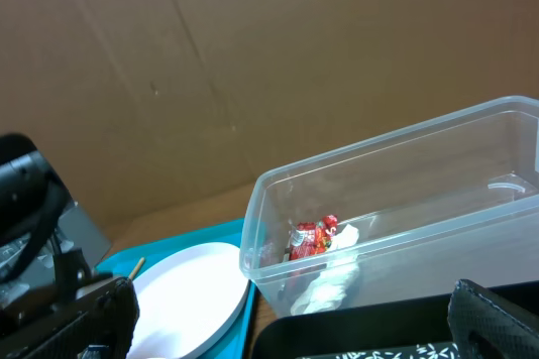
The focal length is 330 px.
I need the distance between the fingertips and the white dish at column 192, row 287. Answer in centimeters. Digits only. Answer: 36.2
